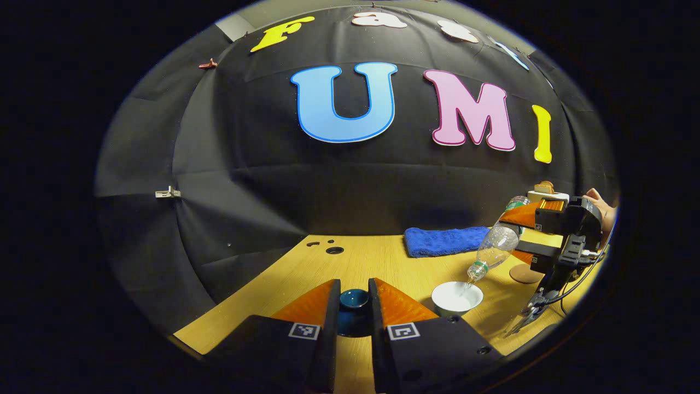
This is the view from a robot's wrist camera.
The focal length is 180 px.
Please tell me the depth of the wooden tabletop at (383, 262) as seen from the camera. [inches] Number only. 18
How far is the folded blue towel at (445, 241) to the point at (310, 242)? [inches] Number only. 19
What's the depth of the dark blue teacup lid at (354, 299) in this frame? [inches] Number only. 5
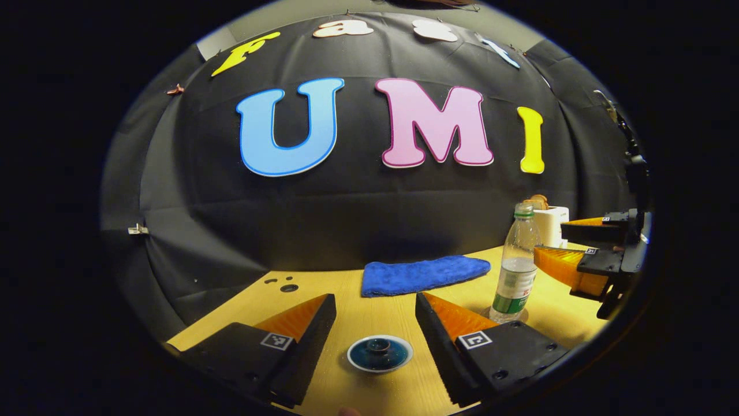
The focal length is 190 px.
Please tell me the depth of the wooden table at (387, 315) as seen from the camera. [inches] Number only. 13
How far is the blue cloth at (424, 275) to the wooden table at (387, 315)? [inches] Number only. 8
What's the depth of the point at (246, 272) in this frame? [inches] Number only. 22
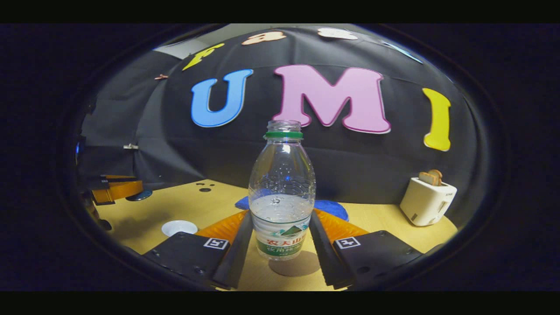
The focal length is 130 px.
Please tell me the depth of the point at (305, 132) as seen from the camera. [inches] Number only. 16
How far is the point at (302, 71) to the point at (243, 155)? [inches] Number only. 17
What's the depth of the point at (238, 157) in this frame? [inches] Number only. 21
